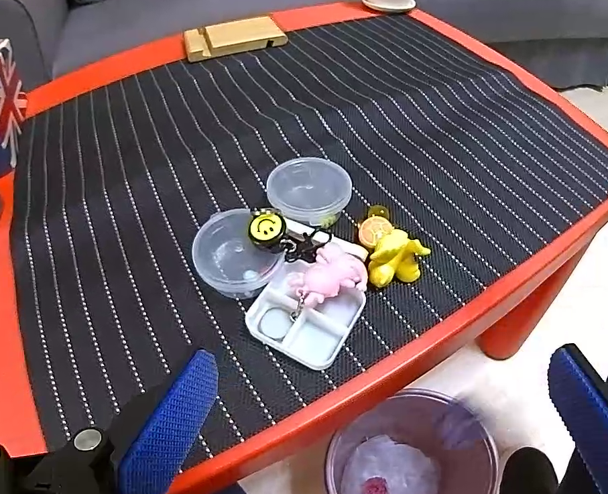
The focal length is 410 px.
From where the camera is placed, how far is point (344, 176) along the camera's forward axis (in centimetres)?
29.5

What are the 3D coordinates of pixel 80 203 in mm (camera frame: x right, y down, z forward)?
(-190, -34, 310)

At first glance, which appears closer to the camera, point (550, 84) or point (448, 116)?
point (448, 116)

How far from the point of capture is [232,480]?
217 millimetres

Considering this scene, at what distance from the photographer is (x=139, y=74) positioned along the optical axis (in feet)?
1.483

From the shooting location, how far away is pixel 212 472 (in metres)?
0.196

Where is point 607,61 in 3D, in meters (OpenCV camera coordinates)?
(1.255, -0.809, 1.271)

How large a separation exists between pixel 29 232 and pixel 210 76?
0.852 feet

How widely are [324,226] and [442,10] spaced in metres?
0.850

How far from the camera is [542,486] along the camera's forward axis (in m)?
0.494

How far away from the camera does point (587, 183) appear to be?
1.077 ft

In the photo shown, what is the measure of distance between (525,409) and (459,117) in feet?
1.870

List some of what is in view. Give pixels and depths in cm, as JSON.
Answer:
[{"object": "pink toy", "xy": [334, 277], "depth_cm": 23.7}, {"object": "smiley keychain", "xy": [265, 226], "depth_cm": 25.5}, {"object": "yellow toy", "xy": [394, 257], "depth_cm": 25.3}, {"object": "white divided tray", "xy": [305, 328], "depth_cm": 23.8}]

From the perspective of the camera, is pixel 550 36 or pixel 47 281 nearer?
pixel 47 281

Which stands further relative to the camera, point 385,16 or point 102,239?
point 385,16

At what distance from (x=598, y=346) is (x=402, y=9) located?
786 mm

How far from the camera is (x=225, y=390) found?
224mm

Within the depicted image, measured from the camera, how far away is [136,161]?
0.346 metres
